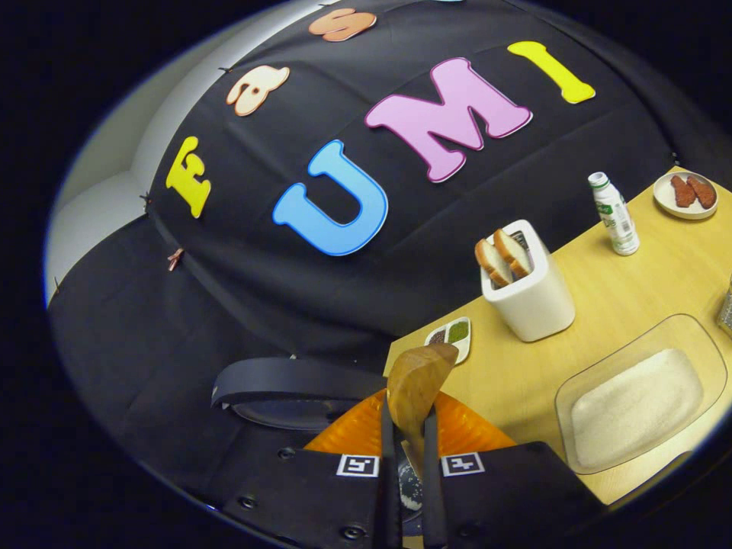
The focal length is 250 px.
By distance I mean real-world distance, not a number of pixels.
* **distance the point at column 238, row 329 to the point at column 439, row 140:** 119.9 centimeters
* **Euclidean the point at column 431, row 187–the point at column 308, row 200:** 35.6 centimeters
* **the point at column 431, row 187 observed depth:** 59.8 centimeters
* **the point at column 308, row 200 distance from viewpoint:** 69.0 centimeters
